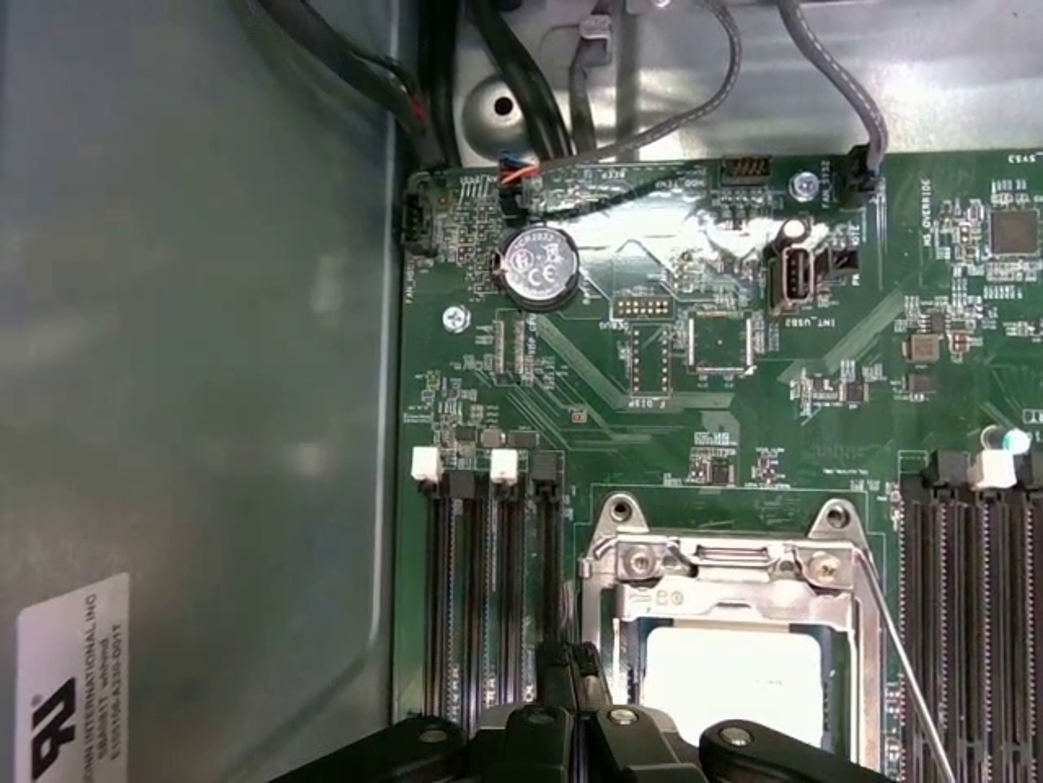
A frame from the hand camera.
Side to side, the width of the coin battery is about 23mm.
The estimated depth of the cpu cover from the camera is 165mm.
